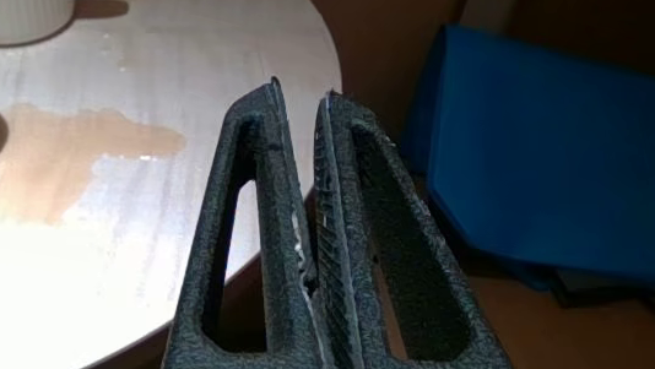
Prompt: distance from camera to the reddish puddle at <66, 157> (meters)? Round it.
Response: 0.46 m from the camera.

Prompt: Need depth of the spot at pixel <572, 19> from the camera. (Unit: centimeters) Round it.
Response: Estimated at 90 cm.

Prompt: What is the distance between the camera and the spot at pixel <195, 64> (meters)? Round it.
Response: Maybe 0.54 m.

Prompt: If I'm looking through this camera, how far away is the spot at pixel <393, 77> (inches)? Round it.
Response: The camera is 40 in from the spot at pixel <393, 77>.

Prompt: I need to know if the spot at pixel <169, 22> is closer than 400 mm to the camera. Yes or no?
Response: No.

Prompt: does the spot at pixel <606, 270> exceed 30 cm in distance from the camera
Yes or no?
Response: Yes.

